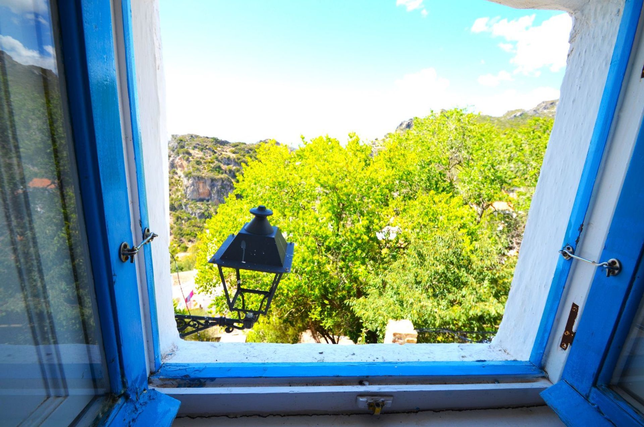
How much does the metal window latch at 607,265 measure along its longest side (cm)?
Approx. 10.9 cm

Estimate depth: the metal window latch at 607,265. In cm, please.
Approx. 67.0 cm

